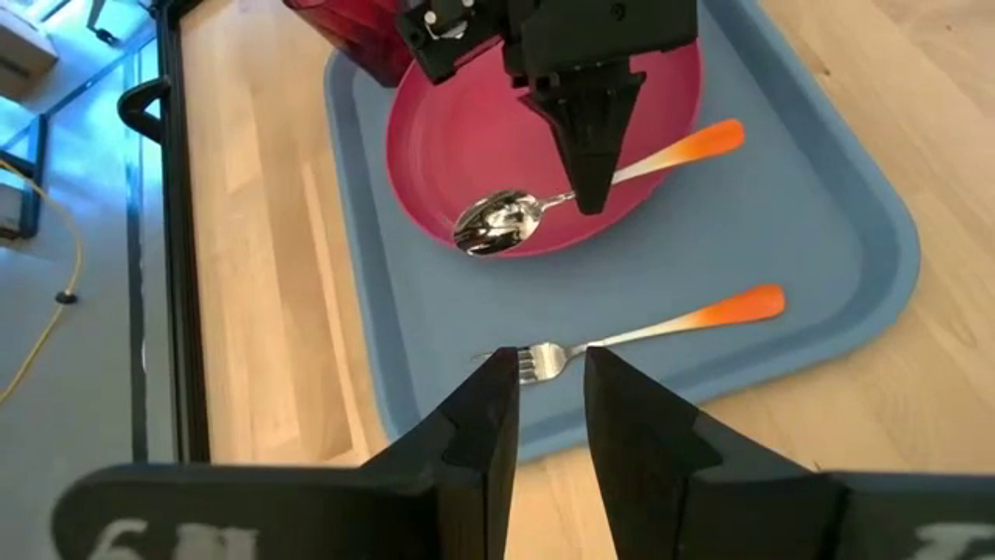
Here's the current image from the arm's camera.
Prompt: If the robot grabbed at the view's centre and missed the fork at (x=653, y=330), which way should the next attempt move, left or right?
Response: right

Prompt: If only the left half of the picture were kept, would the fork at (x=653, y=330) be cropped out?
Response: yes

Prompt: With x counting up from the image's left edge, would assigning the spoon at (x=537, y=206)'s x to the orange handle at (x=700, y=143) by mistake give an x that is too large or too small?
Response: too small

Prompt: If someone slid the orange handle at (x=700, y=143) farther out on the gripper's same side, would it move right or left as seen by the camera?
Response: right

